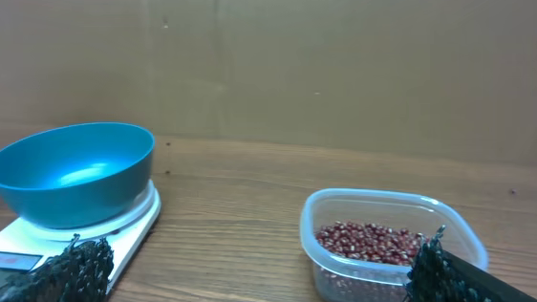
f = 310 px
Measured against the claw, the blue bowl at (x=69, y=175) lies left.
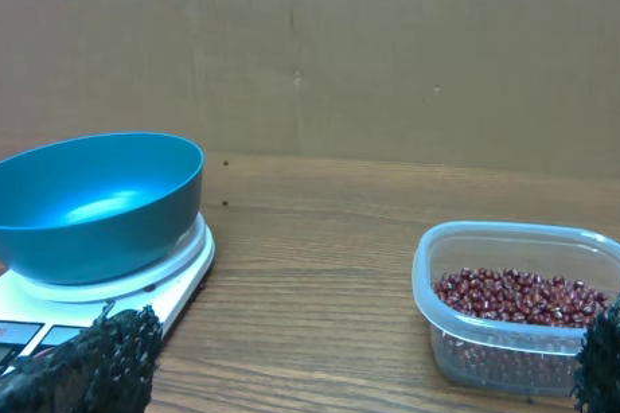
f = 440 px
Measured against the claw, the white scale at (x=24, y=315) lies left.
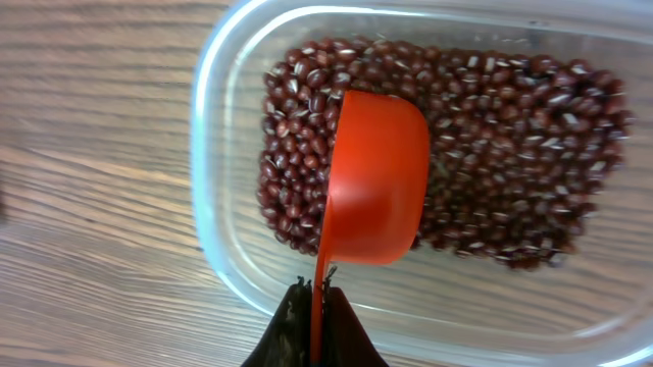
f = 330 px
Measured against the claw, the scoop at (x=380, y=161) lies right.
